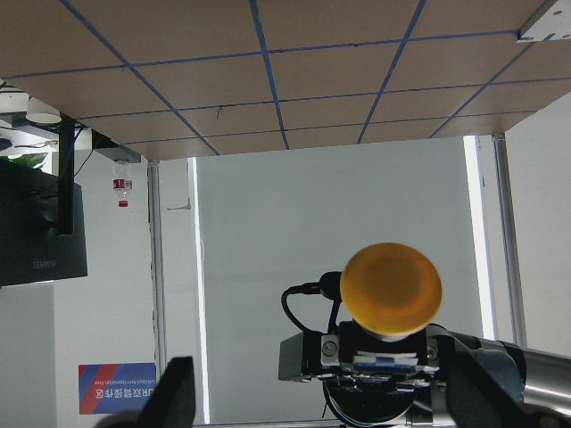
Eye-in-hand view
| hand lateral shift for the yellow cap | Right by 3.0 cm. |
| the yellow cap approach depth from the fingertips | 1.0 cm. |
